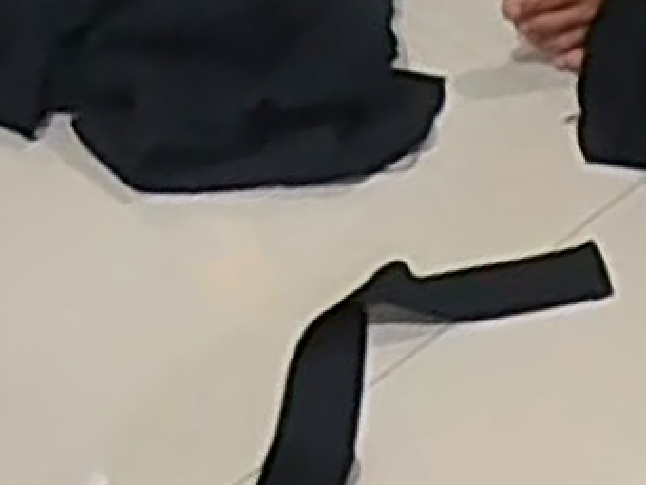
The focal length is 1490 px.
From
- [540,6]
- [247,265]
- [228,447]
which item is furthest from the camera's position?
[540,6]

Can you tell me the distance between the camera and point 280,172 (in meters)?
0.949

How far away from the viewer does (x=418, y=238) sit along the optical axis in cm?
90.5

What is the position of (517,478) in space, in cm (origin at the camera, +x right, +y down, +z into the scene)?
(10.0, 12.2, 77.4)

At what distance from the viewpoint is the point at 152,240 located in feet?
2.986

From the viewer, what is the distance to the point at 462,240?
903mm

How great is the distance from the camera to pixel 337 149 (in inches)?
37.68

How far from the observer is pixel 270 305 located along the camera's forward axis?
85.3 cm

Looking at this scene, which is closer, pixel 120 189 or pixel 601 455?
pixel 601 455

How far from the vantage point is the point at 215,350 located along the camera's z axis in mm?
828

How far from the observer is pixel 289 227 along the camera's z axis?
36.02 inches

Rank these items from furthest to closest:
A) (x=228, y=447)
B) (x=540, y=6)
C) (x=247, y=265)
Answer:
(x=540, y=6) → (x=247, y=265) → (x=228, y=447)

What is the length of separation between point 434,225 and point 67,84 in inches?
10.43

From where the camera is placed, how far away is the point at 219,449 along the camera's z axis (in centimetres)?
76.6

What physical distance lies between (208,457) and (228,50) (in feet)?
0.911

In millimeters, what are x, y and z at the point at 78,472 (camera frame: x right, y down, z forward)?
(-125, 118, 761)

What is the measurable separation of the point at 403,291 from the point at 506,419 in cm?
10.7

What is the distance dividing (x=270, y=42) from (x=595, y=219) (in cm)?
22.9

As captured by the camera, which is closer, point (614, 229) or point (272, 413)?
point (272, 413)

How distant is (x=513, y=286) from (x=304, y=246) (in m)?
0.126

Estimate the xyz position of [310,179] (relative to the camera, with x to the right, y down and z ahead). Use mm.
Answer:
(-8, -40, 953)

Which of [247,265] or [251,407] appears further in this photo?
[247,265]

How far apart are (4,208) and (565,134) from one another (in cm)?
36.8
